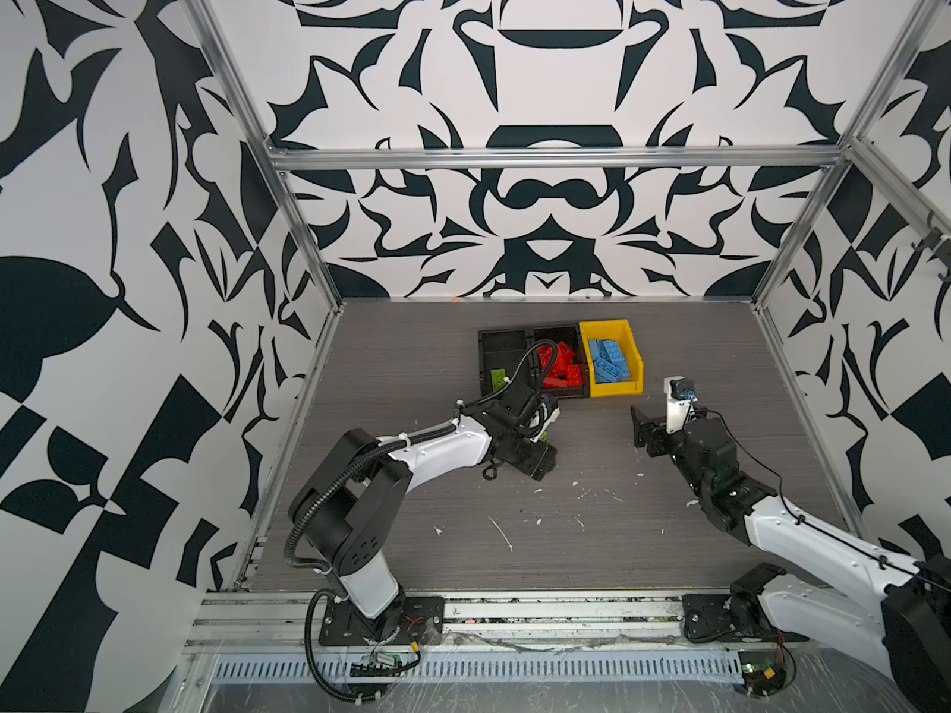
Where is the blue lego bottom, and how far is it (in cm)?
(611, 366), 104.7 cm
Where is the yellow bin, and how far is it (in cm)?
(616, 365), 106.0 cm
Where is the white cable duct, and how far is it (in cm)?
(644, 666), 71.7 cm
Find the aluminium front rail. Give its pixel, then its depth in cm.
(223, 623), 76.5 cm
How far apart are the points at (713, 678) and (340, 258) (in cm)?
118.8
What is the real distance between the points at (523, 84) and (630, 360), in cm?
62.0
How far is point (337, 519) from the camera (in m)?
0.46
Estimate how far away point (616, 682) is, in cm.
70.3
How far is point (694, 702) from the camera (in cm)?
69.0
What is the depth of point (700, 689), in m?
0.70
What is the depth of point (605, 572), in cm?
81.3
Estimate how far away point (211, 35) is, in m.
0.77
